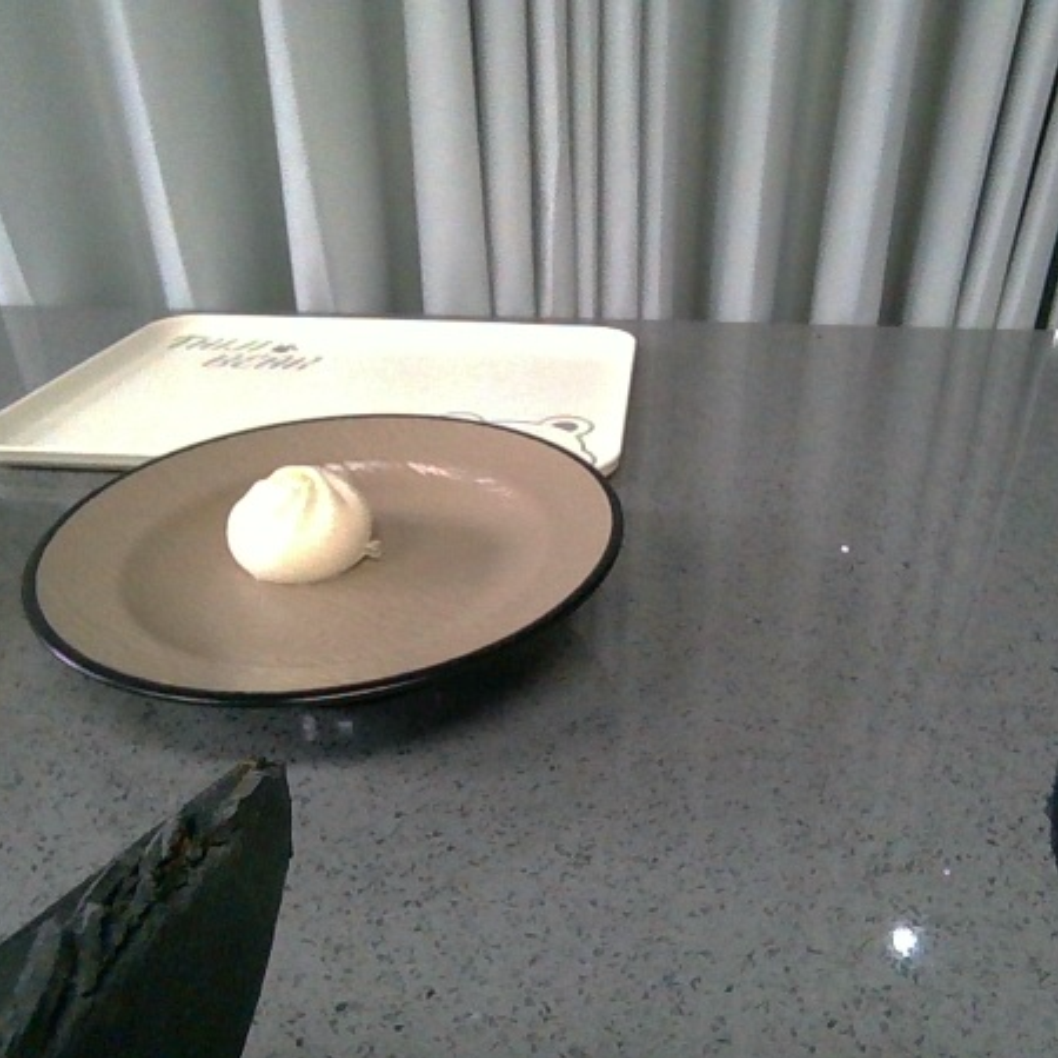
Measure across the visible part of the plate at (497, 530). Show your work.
True size ~ 21.7 cm
Edge pixels: (26, 567), (616, 552)
Size in the image = sqrt((616 - 26)**2 + (567 - 552)**2) = 590 px
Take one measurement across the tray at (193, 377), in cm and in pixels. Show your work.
True size ~ 38.3 cm
Edge pixels: (34, 391), (629, 396)
Size in the image = sqrt((629 - 34)**2 + (396 - 391)**2) = 595 px
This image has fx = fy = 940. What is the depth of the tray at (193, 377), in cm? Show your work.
Distance = focal length * true size / size in the image = 940 * 38.3 / 595 = 60.5 cm
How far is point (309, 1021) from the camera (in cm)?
23.8
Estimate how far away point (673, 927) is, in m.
0.263
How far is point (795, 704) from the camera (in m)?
0.348
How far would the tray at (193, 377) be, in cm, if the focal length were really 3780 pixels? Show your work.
Distance = focal length * true size / size in the image = 3780 * 38.3 / 595 = 243.3 cm
